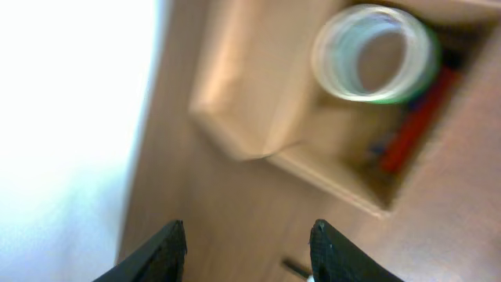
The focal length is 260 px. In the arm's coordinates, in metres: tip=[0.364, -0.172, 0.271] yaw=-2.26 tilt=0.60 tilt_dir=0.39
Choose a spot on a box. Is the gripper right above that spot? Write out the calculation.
Box: at (264, 110)
Spot straight below the gripper: (360, 134)
Gap right in the image ≈ -0.138 m
Gap up in the image ≈ 0.025 m
Image right, in the arm's axes = (cos(yaw), sin(yaw)) = (cos(-2.26), sin(-2.26)) = (-0.636, -0.772)
Image up, in the arm's axes = (-sin(yaw), cos(yaw)) = (0.772, -0.636)
Move = gap right · image right + gap up · image up = -0.138 · (-0.636, -0.772) + 0.025 · (0.772, -0.636) = (0.107, 0.091) m
New position = tip + move = (0.364, -0.172) + (0.107, 0.091) = (0.471, -0.081) m
Length of the move = √(0.107² + 0.091²) = 0.140 m
Lined up (within 0.02 m)? 0.140 ≥ 0.02, so no
